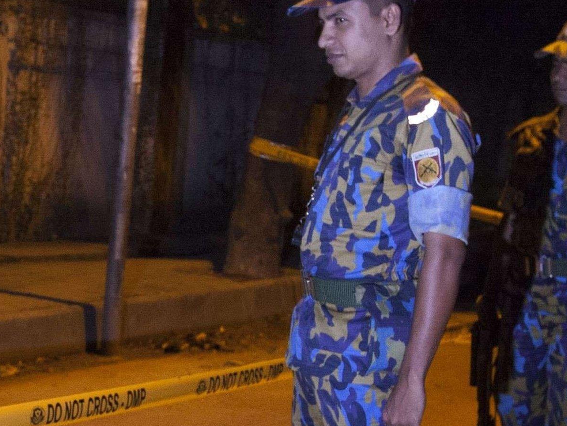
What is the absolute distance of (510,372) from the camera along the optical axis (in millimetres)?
4299

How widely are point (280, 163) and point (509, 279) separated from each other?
17.3ft

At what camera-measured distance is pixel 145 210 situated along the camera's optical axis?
40.3 feet

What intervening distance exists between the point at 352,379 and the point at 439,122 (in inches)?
26.7

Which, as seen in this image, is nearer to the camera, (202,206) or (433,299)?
(433,299)

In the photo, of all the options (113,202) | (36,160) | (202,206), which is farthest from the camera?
(202,206)

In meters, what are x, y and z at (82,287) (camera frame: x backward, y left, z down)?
(-8.46, 1.52, 0.57)

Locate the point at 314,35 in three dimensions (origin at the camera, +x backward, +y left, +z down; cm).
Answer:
(-950, -26, -150)

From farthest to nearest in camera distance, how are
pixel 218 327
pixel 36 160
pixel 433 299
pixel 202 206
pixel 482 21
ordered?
pixel 482 21 > pixel 202 206 > pixel 36 160 > pixel 218 327 > pixel 433 299

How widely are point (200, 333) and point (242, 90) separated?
539 cm

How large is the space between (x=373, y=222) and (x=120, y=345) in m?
5.20

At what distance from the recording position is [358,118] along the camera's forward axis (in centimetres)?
291

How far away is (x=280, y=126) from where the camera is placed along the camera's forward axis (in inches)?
373

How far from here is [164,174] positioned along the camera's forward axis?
489 inches

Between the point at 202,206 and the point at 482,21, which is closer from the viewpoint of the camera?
the point at 202,206

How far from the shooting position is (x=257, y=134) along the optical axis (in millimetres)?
9603

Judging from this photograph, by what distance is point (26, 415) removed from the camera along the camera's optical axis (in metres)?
3.58

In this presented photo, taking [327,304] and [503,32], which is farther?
[503,32]

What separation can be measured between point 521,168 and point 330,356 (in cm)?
185

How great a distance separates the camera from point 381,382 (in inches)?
111

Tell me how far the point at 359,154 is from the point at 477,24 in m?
15.2

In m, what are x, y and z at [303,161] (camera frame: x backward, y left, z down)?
(-5.71, -0.10, -0.26)

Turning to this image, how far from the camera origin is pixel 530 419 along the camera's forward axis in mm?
4286
